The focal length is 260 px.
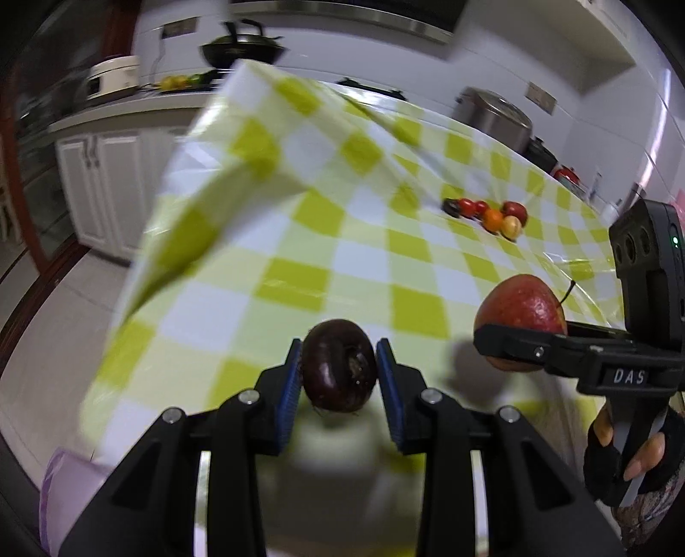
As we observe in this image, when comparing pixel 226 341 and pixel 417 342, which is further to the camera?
pixel 417 342

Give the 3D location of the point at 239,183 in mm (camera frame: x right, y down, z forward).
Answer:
(-94, -90, 215)

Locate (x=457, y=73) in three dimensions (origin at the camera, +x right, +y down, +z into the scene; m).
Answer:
(0.474, -0.873, 0.764)

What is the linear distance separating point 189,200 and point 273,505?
0.215m

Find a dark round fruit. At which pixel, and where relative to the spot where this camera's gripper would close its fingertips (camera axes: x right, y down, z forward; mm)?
(339, 364), offset (-1, -3, -32)

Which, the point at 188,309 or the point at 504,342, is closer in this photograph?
the point at 504,342

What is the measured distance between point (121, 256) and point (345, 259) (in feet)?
4.108

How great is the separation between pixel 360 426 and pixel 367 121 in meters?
0.494

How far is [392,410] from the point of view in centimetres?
8.1

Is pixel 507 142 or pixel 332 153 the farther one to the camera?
pixel 507 142

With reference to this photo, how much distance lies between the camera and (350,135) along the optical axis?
302 millimetres

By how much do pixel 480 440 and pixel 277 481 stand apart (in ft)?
0.357

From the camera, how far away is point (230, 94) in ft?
0.635

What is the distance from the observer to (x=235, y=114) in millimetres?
200

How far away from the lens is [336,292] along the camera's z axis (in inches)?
9.01

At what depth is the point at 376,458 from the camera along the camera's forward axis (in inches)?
5.21

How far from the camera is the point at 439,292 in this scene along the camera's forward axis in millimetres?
264

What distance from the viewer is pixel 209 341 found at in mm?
163
